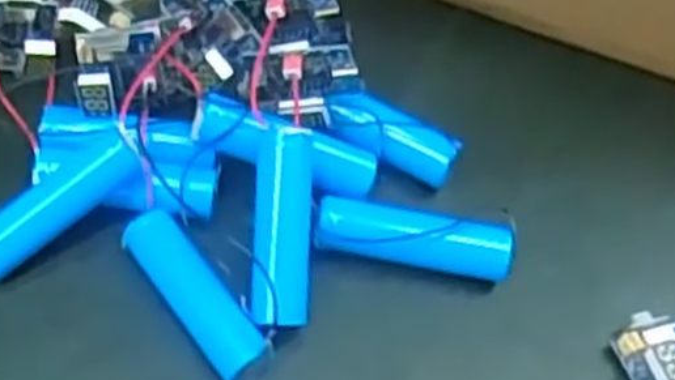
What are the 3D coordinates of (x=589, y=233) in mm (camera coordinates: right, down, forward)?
(67, 12, 296)

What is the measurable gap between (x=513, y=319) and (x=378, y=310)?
34 millimetres

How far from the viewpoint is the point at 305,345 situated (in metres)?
0.270

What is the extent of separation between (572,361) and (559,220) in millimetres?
42

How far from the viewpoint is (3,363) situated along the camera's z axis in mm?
258

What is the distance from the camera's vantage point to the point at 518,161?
31.2 centimetres

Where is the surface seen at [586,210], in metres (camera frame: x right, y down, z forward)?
(0.067, 0.006, 0.301)

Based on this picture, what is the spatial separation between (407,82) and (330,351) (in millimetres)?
94

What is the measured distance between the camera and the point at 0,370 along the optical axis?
257 millimetres

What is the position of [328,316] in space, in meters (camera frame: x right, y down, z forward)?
(-0.003, 0.033, 0.276)

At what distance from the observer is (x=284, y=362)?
0.878 ft

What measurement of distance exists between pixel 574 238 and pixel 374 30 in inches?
3.51

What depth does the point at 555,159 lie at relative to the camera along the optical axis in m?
0.313

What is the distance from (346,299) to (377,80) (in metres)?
0.076

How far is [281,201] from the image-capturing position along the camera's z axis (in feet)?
0.872

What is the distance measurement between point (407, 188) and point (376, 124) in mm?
24

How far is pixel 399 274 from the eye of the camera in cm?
28.4

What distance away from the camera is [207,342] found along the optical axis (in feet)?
0.852
